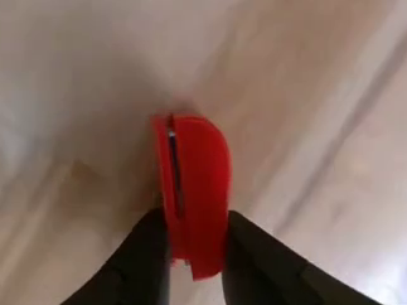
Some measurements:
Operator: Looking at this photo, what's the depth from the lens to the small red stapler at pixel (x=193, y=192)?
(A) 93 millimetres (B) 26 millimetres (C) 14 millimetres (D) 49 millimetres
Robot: (A)
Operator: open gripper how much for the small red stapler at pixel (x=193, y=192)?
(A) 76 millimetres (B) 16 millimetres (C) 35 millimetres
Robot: (B)
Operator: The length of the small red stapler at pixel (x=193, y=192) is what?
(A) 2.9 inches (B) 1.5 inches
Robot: (B)
